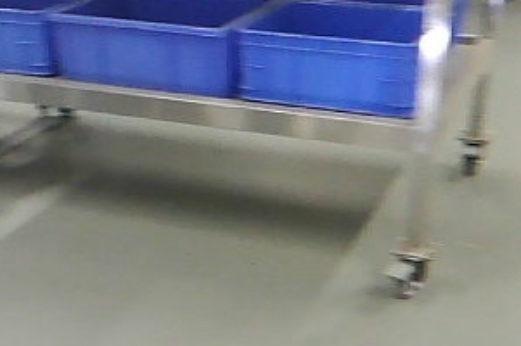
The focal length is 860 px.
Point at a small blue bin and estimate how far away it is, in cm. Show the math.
Pixel: (328, 56)
Endpoints: (241, 47), (415, 63)
Span in the image = sqrt((415 - 241)^2 + (63 - 47)^2) = 175 px
Physical span ≈ 39.4 cm
Depth = focal length * physical span / span in the image = 860 * 39.4 / 175 = 193.6 cm
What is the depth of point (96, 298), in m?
1.957
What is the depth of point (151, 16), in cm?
234.3
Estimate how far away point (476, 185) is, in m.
2.438
